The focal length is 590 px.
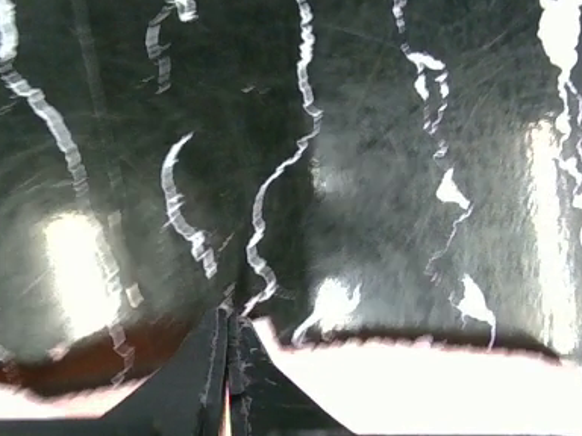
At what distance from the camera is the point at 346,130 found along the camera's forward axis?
0.545ft

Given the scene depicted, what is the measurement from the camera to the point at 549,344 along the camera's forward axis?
180mm

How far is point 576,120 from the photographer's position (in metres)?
0.170

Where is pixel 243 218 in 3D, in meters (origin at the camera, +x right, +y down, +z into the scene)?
(-0.014, 0.000, 0.168)

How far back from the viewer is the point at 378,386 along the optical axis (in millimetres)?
178

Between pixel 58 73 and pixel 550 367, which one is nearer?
pixel 58 73

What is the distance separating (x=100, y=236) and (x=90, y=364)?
0.130ft

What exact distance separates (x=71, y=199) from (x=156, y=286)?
0.035 m

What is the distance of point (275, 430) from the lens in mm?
77

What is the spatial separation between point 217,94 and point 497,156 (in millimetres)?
79

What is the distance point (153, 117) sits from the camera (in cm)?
16.2

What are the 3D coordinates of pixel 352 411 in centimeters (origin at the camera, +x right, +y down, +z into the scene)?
(1.9, 5.9, 17.9)

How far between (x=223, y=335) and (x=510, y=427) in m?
0.107

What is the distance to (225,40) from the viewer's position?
0.160 metres

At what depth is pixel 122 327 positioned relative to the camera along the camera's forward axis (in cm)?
17.0

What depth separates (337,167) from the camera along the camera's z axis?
0.549 feet

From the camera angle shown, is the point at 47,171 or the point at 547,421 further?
the point at 547,421

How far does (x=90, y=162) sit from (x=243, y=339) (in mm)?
73

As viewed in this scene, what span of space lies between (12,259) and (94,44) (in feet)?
0.215

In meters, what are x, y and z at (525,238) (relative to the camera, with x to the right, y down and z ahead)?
(0.066, 0.006, 0.174)
